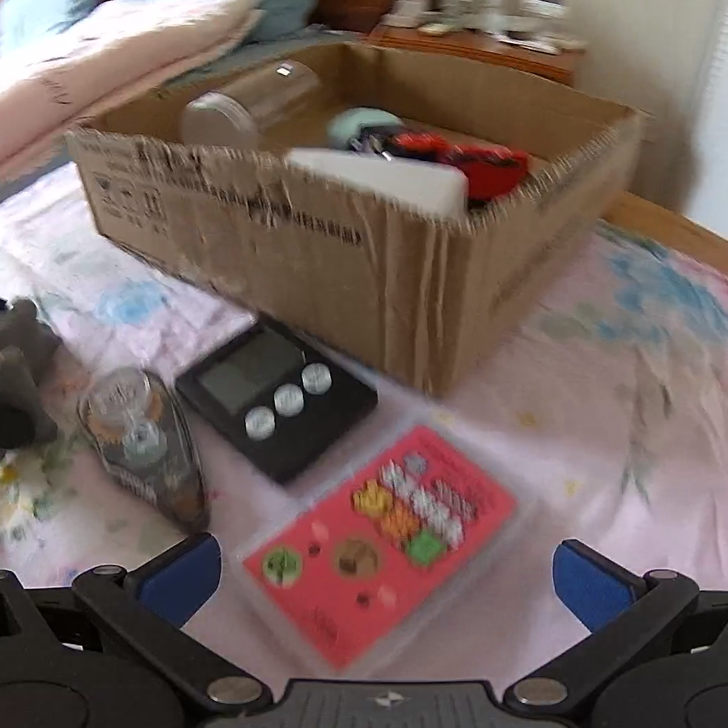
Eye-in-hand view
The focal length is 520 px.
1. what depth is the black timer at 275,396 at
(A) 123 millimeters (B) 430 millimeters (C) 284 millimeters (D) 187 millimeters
D
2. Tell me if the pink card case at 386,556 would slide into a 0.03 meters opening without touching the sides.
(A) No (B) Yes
A
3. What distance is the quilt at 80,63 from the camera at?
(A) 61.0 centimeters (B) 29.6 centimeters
A
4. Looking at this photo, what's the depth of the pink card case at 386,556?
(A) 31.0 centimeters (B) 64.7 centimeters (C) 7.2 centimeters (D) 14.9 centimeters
D
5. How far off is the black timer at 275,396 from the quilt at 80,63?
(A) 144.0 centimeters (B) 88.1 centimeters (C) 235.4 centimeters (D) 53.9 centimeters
B
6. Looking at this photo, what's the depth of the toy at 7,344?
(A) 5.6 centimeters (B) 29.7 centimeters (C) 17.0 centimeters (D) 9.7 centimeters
C
